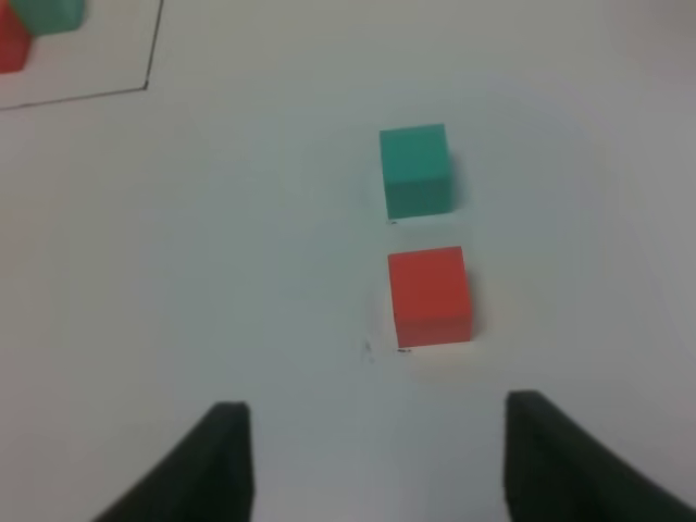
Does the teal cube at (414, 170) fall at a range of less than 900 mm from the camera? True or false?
True.
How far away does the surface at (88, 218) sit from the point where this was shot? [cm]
Somewhere near 43.8 cm.
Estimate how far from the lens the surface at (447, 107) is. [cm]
45.7 cm or so.
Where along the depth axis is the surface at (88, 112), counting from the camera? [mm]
About 489 mm.
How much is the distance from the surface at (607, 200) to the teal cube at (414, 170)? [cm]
Roughly 12.1 cm in a straight line.
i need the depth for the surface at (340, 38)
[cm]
About 50.5 cm from the camera.
